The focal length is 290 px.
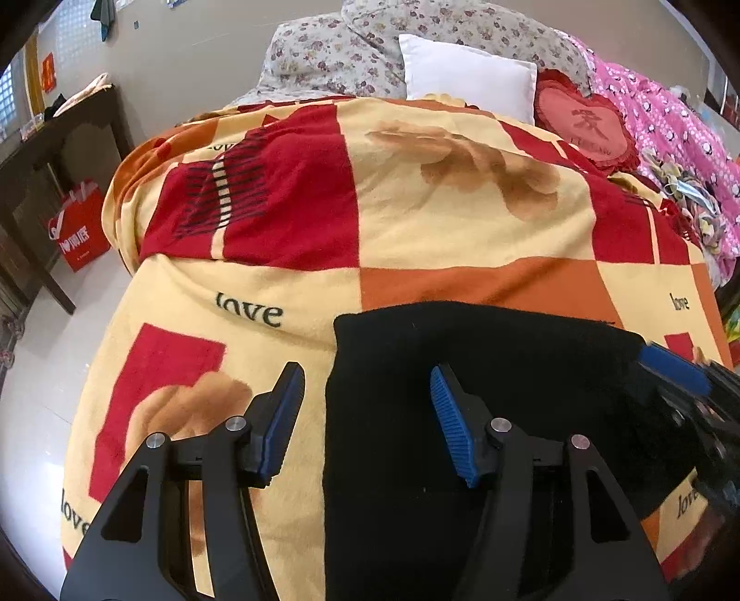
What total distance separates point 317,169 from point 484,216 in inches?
6.10

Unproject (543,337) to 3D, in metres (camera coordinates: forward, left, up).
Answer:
(0.130, -0.094, -0.019)

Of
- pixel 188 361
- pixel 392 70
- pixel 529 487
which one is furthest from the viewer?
pixel 392 70

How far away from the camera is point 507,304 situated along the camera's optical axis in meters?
0.198

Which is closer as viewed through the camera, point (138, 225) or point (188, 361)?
point (188, 361)

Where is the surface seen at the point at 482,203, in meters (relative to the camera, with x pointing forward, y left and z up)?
(0.232, -0.105, 0.089)

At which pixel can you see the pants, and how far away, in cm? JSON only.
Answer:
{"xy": [389, 408], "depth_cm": 12.2}

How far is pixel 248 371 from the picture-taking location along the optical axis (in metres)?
0.166

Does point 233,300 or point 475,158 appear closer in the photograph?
point 233,300

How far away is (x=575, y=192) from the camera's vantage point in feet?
0.719

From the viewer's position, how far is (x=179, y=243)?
22.5 cm

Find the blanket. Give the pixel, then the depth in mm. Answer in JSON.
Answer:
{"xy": [416, 222], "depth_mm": 236}

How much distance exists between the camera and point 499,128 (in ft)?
1.098

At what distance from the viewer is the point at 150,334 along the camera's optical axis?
0.577 ft

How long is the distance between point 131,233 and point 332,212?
319mm

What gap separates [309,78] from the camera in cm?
63.0

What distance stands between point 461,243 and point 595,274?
0.511 feet

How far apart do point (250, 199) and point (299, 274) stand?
9.9cm

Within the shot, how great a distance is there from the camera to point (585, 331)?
0.130 m
